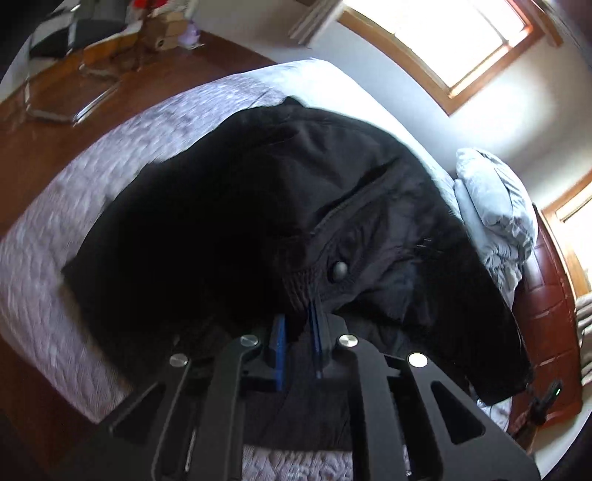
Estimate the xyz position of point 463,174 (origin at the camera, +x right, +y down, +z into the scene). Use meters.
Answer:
(0.980, -0.407, 1.031)

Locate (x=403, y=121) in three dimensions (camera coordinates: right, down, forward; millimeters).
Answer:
(866, -998, 1522)

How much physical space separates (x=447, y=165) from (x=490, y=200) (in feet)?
3.406

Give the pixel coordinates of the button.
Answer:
(339, 270)

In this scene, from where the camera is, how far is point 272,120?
0.151m

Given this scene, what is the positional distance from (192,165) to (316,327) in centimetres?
14.0

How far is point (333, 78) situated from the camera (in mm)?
835

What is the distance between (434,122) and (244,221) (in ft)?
6.615

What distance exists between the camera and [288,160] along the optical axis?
13.7cm

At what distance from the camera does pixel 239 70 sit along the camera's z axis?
56.86 inches

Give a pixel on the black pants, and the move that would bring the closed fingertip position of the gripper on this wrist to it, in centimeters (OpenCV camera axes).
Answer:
(281, 207), offset (-0.8, -5.5, -0.4)

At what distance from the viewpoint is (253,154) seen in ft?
0.467

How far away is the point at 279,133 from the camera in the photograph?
5.75 inches

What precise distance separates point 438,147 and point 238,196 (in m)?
2.068

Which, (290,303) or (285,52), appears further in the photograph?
(285,52)

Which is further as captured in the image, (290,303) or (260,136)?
(260,136)

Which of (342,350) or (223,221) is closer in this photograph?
(342,350)

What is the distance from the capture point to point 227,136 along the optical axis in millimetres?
150

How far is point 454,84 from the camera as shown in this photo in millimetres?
1171
